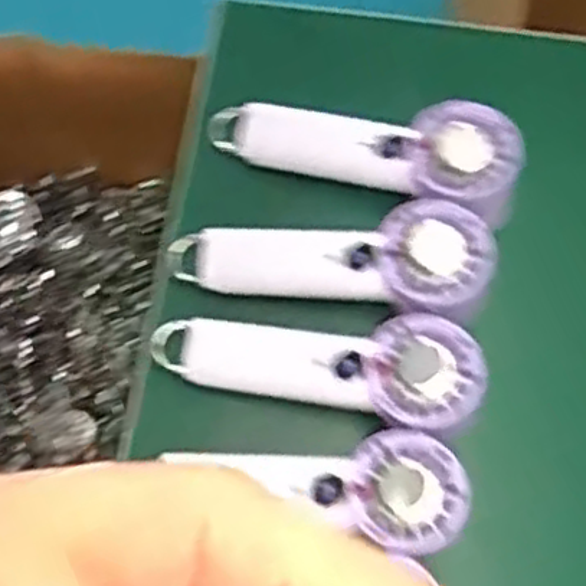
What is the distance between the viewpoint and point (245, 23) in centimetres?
71.3

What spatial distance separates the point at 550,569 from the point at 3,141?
0.846m

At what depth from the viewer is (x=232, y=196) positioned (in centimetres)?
65.9

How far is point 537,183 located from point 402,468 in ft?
1.048

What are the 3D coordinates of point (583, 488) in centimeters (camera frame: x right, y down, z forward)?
(25.1, 16.9, 84.5)

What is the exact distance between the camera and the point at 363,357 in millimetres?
575

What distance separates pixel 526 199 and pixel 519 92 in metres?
0.089

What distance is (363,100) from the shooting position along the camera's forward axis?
2.445 feet

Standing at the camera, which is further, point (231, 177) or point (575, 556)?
point (575, 556)

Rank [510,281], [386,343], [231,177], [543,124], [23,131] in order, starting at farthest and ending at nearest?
[23,131], [510,281], [543,124], [231,177], [386,343]

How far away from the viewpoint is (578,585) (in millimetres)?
834

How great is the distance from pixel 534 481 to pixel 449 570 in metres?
0.108

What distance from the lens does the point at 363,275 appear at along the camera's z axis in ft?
1.970

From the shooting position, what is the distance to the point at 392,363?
0.569 metres

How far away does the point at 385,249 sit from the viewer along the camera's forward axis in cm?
59.5

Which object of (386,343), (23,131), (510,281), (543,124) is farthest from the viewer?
(23,131)

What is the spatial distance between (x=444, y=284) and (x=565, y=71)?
0.759 feet

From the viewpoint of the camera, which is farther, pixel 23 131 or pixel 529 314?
pixel 23 131

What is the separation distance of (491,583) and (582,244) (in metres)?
0.305

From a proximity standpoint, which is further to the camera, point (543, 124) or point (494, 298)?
point (494, 298)

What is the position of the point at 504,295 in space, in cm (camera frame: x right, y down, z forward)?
(17.7, 0.3, 81.9)

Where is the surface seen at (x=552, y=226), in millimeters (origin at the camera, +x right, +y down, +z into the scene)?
(206, -53, 783)

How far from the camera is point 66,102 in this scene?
1189 mm
